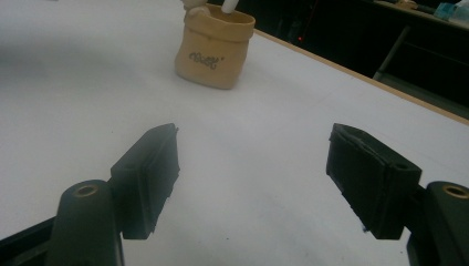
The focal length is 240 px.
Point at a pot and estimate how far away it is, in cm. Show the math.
Location: (214, 47)
Edge pixels: (183, 37), (246, 55)
Apparent size = √((246 - 183)² + (55 - 37)²) = 66 px
Physical size ≈ 7.2 cm
Distance from the camera = focal length · physical size / apparent size = 240 · 7.2 / 66 = 26.2 cm
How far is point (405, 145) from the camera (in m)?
0.27
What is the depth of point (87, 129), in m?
0.19
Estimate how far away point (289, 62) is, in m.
0.41
